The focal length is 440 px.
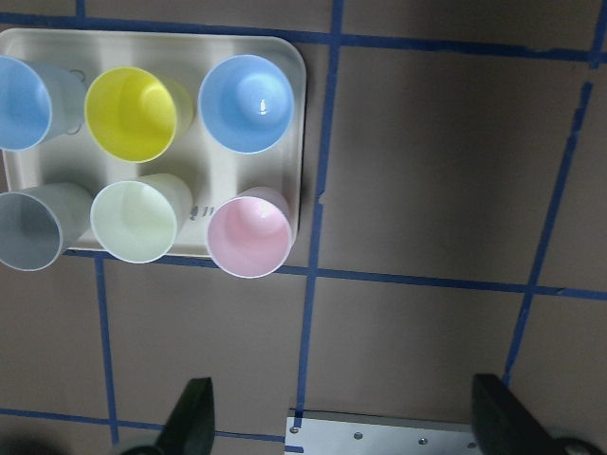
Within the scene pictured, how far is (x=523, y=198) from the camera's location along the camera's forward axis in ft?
1.463

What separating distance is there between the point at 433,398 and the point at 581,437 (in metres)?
0.194

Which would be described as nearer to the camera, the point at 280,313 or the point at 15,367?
the point at 280,313

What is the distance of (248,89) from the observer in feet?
1.325

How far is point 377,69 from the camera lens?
41.2cm

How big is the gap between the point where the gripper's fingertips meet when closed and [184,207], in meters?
0.296

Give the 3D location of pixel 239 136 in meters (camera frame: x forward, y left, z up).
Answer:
(0.384, 0.058, 0.081)

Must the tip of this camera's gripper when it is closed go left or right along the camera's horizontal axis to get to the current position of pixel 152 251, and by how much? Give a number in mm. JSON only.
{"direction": "left", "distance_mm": 153}

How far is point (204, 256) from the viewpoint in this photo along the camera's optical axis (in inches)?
18.82

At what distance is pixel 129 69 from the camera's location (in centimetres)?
34.8

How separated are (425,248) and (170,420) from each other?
0.387 metres

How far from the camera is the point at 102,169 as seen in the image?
456 millimetres

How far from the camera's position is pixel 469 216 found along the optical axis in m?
0.455

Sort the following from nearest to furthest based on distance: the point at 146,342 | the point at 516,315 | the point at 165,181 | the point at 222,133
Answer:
the point at 222,133
the point at 165,181
the point at 516,315
the point at 146,342

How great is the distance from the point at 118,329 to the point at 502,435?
49.0 centimetres

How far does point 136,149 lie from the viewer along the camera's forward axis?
0.388 metres

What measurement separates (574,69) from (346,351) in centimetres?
37.0

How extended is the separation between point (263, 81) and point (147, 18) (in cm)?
12.4

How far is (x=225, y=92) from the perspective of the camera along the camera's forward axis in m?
0.383

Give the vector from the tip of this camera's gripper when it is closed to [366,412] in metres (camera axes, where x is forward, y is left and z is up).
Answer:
(0.383, -0.062, -0.170)

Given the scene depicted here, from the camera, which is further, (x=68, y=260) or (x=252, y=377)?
(x=252, y=377)

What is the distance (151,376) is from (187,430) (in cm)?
47.2

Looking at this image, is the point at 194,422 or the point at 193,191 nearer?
the point at 194,422

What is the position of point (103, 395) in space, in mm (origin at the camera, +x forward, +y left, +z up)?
(555, 256, -211)

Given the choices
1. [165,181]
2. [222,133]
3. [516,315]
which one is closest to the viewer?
[222,133]

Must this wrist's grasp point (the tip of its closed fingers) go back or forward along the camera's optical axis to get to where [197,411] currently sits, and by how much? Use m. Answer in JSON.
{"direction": "back", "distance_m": 0.034}

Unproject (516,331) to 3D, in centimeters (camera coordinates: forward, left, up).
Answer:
(49.7, -23.7, -11.5)
